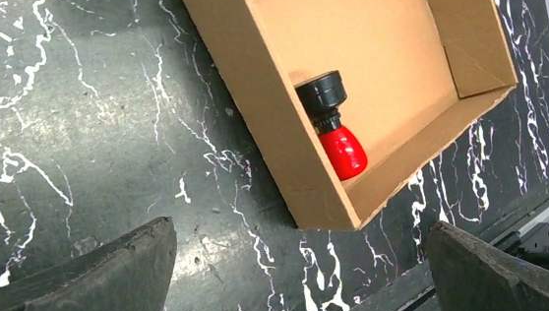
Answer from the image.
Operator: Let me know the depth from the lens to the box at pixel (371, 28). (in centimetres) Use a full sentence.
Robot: The z-distance from the camera to the box at pixel (371, 28) is 37.8cm.
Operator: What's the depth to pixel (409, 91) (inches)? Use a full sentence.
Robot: Relative to the camera, pixel (409, 91) sits at a depth of 15.7in.
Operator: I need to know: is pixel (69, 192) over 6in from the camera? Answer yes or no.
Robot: yes
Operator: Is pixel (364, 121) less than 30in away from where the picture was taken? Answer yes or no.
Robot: yes
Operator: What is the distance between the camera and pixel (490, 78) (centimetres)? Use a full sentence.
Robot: The range from the camera to pixel (490, 78) is 41.0cm.
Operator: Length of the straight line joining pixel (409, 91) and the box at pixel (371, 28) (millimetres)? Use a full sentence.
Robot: A straight line from pixel (409, 91) to the box at pixel (371, 28) would be 69mm long.
